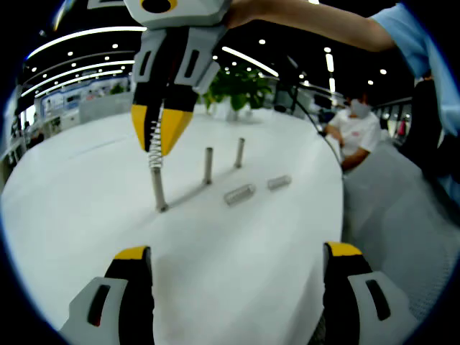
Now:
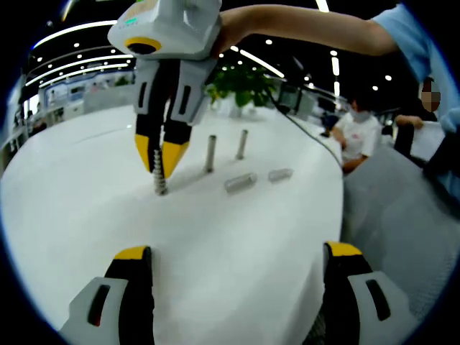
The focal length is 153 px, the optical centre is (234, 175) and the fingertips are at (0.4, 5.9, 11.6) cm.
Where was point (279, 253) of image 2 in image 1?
[279, 262]
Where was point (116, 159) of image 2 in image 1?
[114, 173]
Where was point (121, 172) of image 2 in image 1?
[121, 188]
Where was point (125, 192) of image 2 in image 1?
[126, 210]
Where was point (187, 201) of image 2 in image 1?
[188, 217]
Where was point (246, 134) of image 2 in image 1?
[243, 142]
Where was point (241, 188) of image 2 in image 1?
[240, 199]
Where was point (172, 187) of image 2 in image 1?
[172, 203]
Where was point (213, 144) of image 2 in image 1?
[210, 156]
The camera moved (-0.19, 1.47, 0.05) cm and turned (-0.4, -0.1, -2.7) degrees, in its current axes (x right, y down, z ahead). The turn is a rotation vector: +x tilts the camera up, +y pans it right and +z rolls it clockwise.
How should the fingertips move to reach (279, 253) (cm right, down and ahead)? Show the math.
Match in image 1: (279, 262)
Lens distortion: too large to triangulate
Depth by eye ≈ 13.3 cm
Right of the camera ≈ 4.4 cm
Down from the camera ≈ 7.7 cm
Offset = (right, down, depth) − fingertips = (4.4, 7.7, 13.3) − (0.4, 5.9, 11.6) = (4.0, 1.8, 1.7) cm
Between the fingers? no
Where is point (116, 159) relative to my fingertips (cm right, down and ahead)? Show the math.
Match in image 1: (114, 173)
Lens distortion: too large to triangulate
Depth by eye ≈ 21.8 cm
Right of the camera ≈ -21.8 cm
Down from the camera ≈ -3.1 cm
Offset = (right, down, depth) − fingertips = (-21.8, -3.1, 21.8) − (0.4, 5.9, 11.6) = (-22.2, -9.0, 10.2) cm
Between the fingers? no
